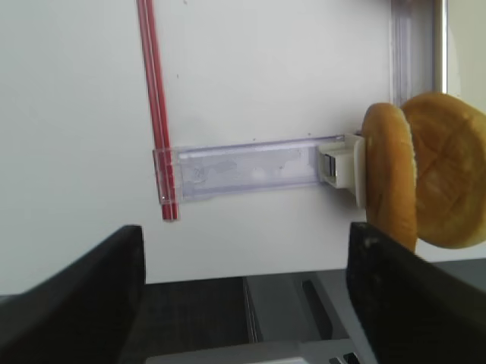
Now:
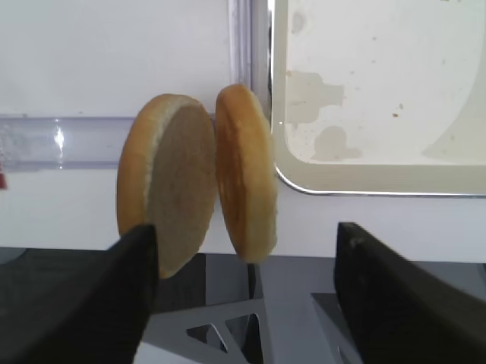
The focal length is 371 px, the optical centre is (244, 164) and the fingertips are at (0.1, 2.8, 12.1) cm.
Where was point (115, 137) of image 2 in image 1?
[288, 158]
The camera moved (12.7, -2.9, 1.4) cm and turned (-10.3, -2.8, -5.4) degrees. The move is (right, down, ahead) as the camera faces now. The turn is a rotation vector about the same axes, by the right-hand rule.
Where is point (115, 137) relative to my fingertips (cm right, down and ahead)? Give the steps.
Match in image 1: (288, 158)
Lens distortion: small
Without the rotation = (288, 158) rotated by (10.3, 2.8, 5.4) degrees = (311, 95)
Shift in x = 311 − 115 = 196 px
Pixels from centre = 311 − 244 = 67 px
Depth = (focal length × move right − pixels from centre × move ahead) / shift = (371 × 12.7 − 67 × 1.4) / 196 = (4711.7 − 93.8) / 196 = 4617.9 / 196 = 23.6 cm
Right of the camera = (x − centre x) × depth / focal length = (115 − 244) × 23.6 / 371 = -8.2 cm
Down from the camera = (y − centre y) × depth / focal length = (137 − 164) × 23.6 / 371 = -1.7 cm
From the fingertips = (right, down, depth) − fingertips = (-8.2, -1.7, 23.6) − (0.1, 2.8, 12.1) = (-8.3, -4.5, 11.5) cm
Between the fingers? no
